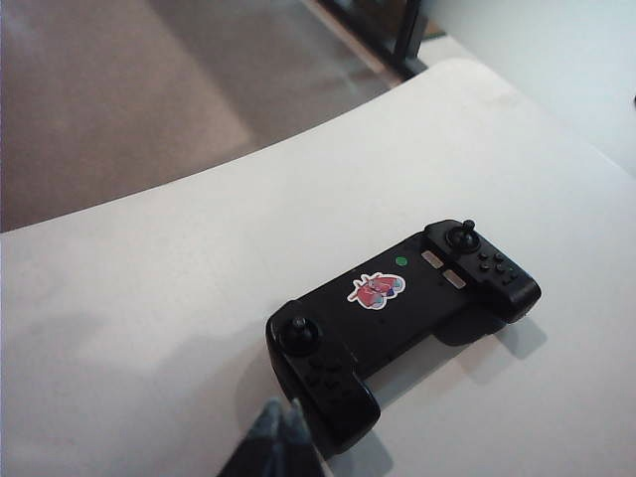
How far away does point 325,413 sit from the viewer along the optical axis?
292 mm

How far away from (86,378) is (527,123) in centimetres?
54.1

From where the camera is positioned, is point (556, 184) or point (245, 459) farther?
point (556, 184)

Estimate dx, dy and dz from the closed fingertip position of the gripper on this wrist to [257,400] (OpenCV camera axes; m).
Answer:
(-0.041, 0.081, 0.239)

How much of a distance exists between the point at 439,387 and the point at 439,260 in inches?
4.08

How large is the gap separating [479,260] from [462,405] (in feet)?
0.385

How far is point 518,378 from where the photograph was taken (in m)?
0.370

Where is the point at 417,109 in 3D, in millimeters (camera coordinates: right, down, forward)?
(112, -159, 553)

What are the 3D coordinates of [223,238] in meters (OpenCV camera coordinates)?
(-0.094, -0.001, 0.411)

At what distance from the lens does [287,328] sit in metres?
0.325

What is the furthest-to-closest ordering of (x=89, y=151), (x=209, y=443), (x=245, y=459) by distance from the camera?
(x=89, y=151)
(x=209, y=443)
(x=245, y=459)

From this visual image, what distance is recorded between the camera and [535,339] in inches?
15.44

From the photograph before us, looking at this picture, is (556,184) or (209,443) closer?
(209,443)

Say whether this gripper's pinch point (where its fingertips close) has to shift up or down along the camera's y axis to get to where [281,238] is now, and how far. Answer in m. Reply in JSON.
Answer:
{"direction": "up", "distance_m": 0.039}

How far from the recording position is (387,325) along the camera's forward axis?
346mm

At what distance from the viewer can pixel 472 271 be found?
37.3 cm

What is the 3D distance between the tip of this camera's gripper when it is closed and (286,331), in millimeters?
231

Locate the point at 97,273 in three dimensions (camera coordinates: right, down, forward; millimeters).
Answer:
(-188, 28, 373)

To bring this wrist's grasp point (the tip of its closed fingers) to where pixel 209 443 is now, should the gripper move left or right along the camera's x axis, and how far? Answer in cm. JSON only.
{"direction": "left", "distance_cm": 7.2}

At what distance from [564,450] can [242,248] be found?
0.997 feet

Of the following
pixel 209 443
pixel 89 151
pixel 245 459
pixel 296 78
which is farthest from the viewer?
pixel 296 78

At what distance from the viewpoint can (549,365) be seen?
38.0 cm

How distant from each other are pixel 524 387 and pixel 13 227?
1.231 m

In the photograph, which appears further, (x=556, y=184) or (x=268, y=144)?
(x=268, y=144)

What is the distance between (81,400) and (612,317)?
0.446m

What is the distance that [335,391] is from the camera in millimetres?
301

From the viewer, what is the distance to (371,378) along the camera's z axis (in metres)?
0.352
